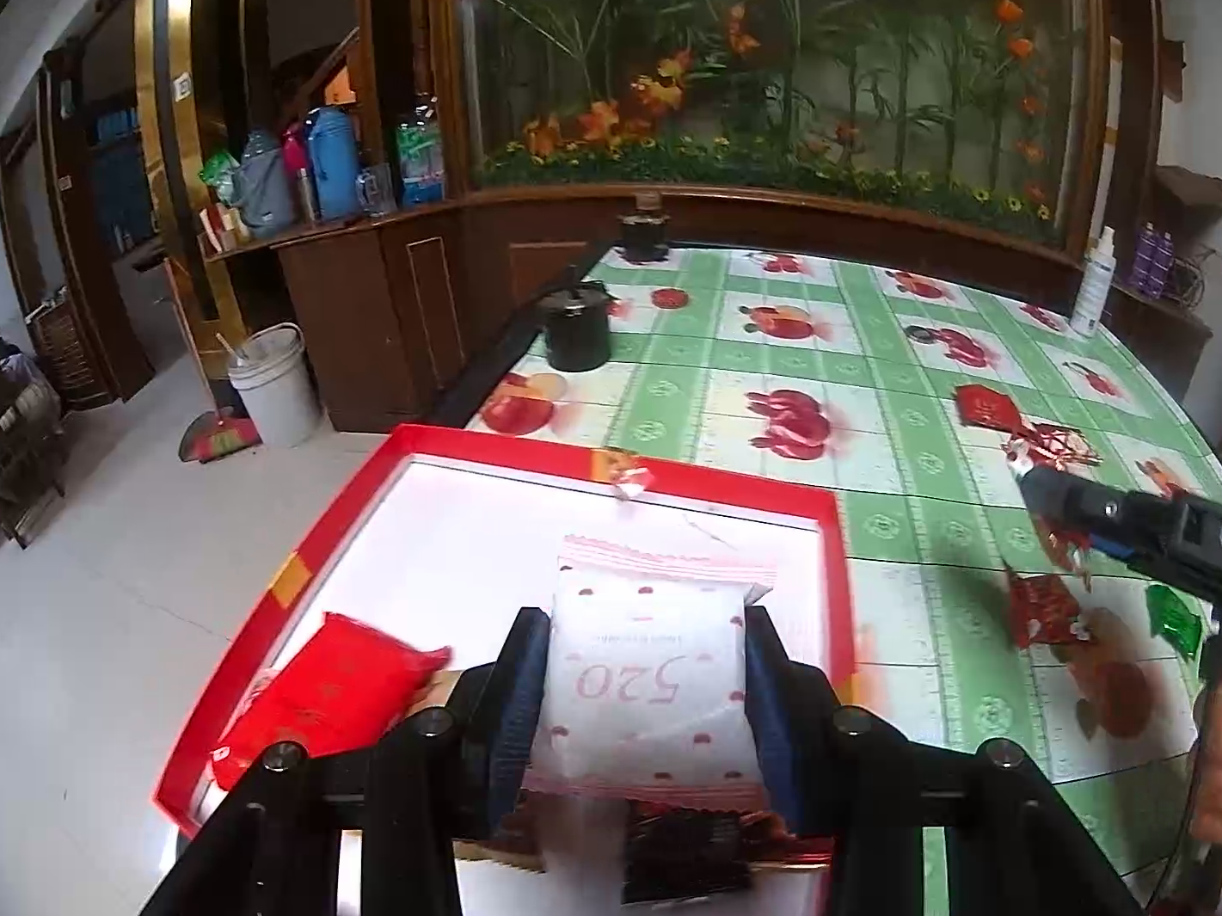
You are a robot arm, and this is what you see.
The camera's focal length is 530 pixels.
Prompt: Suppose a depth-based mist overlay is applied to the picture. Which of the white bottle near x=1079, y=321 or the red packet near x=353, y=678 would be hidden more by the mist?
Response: the white bottle

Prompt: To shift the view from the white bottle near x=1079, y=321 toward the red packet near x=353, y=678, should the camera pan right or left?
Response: left

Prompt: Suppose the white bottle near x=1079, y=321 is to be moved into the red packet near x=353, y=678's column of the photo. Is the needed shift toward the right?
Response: no

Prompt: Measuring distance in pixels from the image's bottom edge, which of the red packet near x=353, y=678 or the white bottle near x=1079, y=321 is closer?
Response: the red packet

